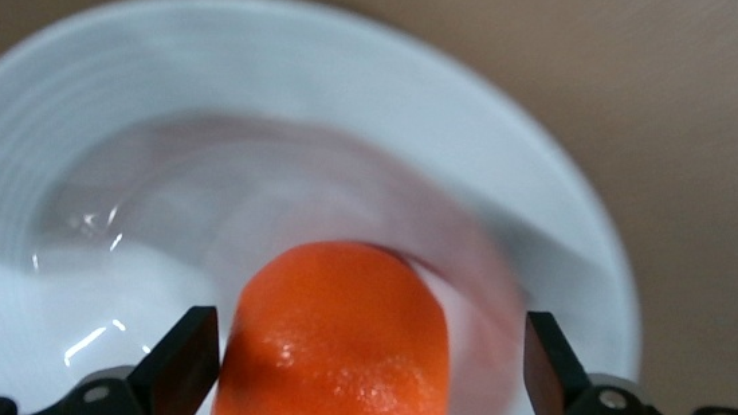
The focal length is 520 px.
How far apart sideways are the gripper tips and the orange fruit @ (x=332, y=352), and in what direction? (Unit: mm) No need to be exact.
=> left by 8 mm
